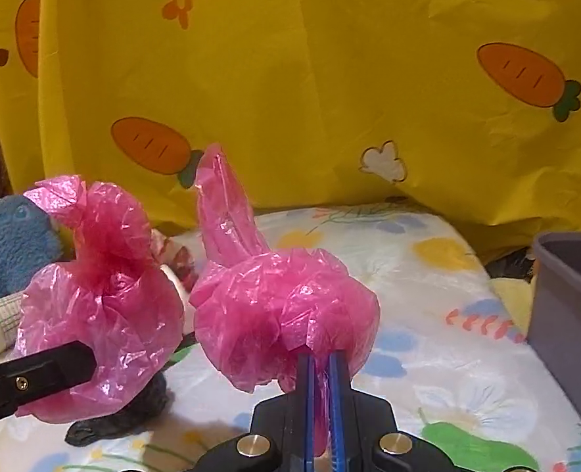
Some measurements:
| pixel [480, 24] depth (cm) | 46 |
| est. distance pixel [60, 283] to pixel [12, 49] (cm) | 59 |
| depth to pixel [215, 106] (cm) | 54 |
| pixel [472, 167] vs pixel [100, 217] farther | pixel [472, 167] |
